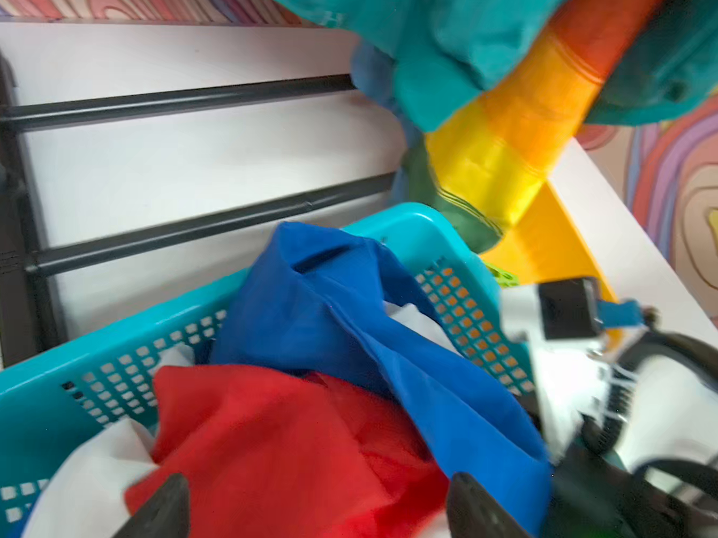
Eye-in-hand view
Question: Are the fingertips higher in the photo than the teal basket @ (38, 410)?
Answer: No.

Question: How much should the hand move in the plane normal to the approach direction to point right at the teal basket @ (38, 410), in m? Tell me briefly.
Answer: Go 0.161 m to the left and 0.062 m down.

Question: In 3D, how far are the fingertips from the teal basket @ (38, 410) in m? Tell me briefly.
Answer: Distance is 0.197 m.

